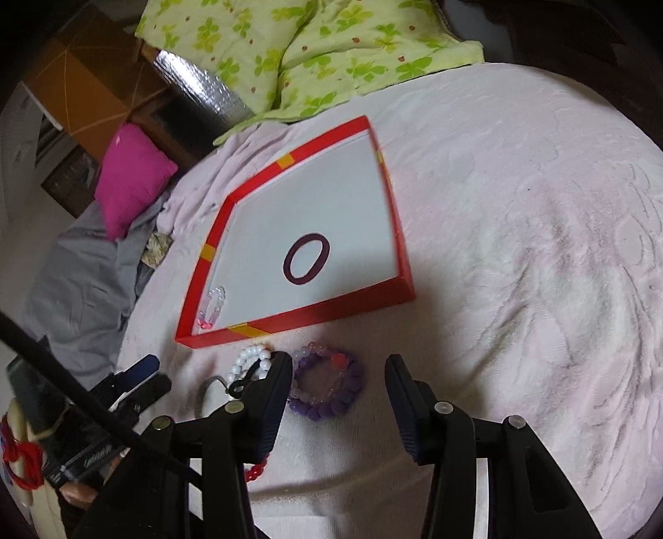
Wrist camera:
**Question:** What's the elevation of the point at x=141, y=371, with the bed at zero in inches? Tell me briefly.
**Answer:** Its height is 2.3 inches.

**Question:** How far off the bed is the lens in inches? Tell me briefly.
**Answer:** The camera is at 5.9 inches.

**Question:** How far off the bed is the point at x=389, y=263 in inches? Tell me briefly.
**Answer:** Its height is 0.0 inches.

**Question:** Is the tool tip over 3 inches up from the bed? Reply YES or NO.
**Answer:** NO

